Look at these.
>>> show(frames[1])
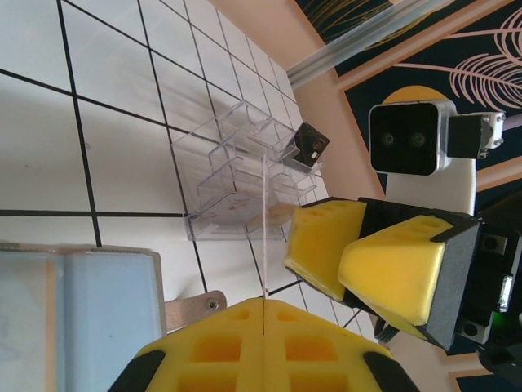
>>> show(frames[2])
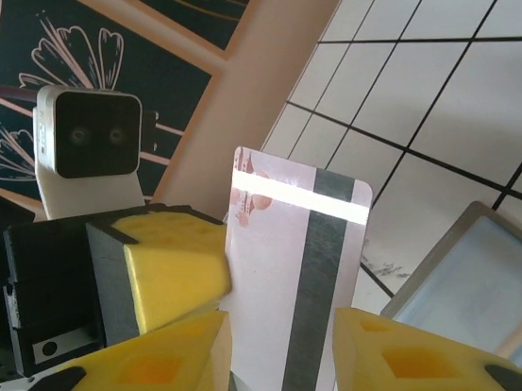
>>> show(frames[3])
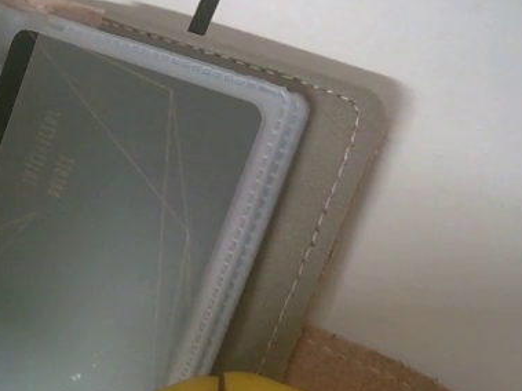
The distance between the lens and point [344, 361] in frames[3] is 9 centimetres.
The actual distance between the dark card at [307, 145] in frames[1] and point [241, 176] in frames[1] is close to 10 centimetres.
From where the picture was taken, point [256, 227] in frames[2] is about 12 centimetres away.
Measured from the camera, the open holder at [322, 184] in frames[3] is 9 centimetres away.
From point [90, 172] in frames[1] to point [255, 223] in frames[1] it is 21 centimetres.
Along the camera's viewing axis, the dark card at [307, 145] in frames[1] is 41 centimetres out.
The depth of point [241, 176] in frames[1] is 43 centimetres.
